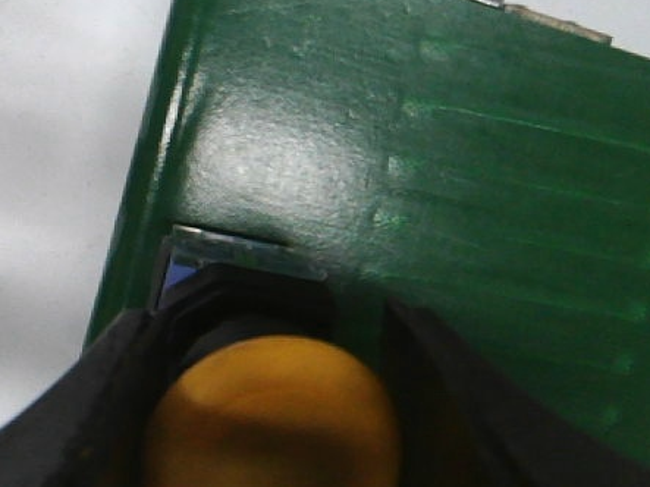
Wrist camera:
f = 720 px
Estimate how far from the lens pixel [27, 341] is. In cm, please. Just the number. 23.7
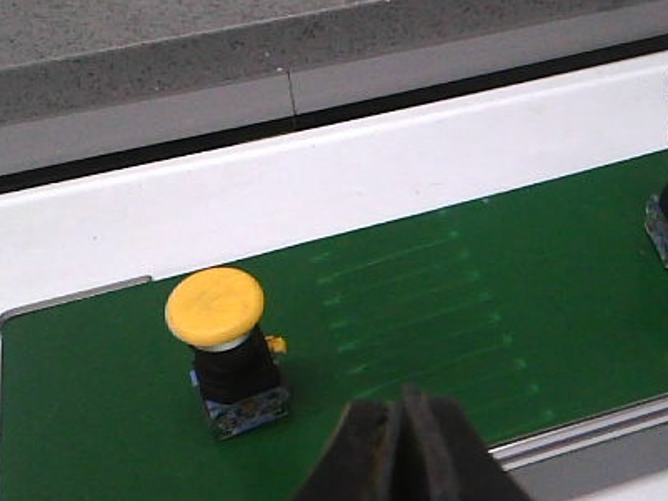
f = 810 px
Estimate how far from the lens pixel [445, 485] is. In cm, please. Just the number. 9.0
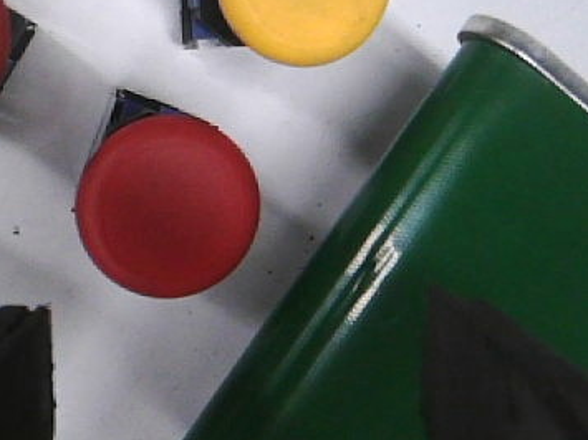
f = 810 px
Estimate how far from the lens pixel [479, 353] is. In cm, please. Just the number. 11.1
